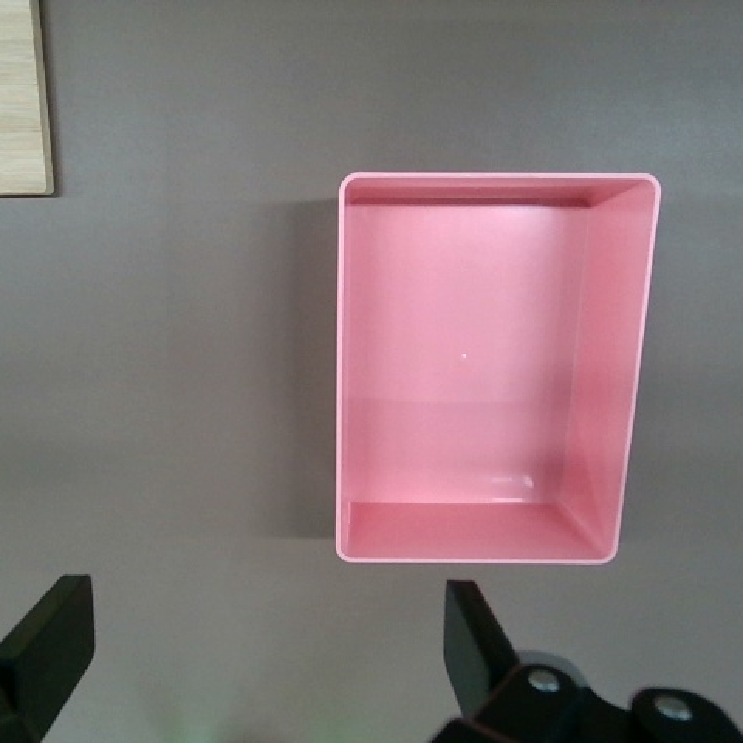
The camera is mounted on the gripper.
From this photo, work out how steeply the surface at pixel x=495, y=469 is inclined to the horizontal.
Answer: 0°
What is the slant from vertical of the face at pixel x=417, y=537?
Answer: 1°
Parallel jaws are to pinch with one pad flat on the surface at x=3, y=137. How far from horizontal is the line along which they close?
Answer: 88°
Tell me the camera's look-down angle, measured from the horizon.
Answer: 77°
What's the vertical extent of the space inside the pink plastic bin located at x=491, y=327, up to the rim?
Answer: 9.8 centimeters
